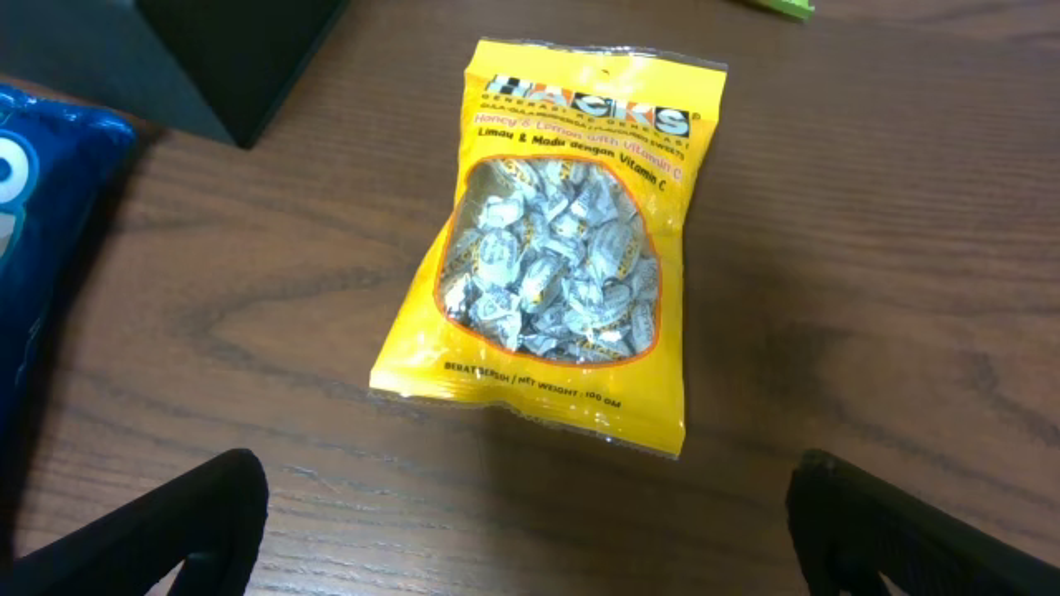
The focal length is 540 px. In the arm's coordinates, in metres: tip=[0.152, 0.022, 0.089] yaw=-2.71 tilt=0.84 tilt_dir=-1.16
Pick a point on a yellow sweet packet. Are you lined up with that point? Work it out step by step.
Yellow sweet packet: at (539, 323)
Going straight down, the gripper lands at: (518, 510)
Offset right in the picture ~ 0.006 m
Offset up in the picture ~ 0.060 m
Picture right, in the arm's axes = (cos(yaw), sin(yaw)) = (cos(-2.71), sin(-2.71)) = (-0.908, -0.418)
Picture up, in the arm's axes = (-sin(yaw), cos(yaw)) = (0.418, -0.908)
Move = offset right * picture right + offset up * picture up = 0.006 * (-0.908, -0.418) + 0.060 * (0.418, -0.908) = (0.020, -0.057) m
Goal = tip + move = (0.152, 0.022) + (0.020, -0.057) = (0.172, -0.035) m
Length of the move = sqrt(0.020**2 + (-0.057)**2) = 0.060 m
Lined up (within 0.02 m)? 0.060 >= 0.02, so no
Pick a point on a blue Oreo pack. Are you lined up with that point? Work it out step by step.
Blue Oreo pack: at (68, 141)
Going straight down, the gripper lands at: (518, 510)
Offset right in the picture ~ -0.176 m
Offset up in the picture ~ 0.129 m
Picture right, in the arm's axes = (cos(yaw), sin(yaw)) = (cos(-2.71), sin(-2.71)) = (-0.908, -0.418)
Picture up, in the arm's axes = (-sin(yaw), cos(yaw)) = (0.418, -0.908)
Move = offset right * picture right + offset up * picture up = -0.176 * (-0.908, -0.418) + 0.129 * (0.418, -0.908) = (0.214, -0.044) m
Goal = tip + move = (0.152, 0.022) + (0.214, -0.044) = (0.366, -0.022) m
Length of the move = sqrt(0.214**2 + (-0.044)**2) = 0.218 m
Lined up (within 0.02 m)? 0.218 >= 0.02, so no
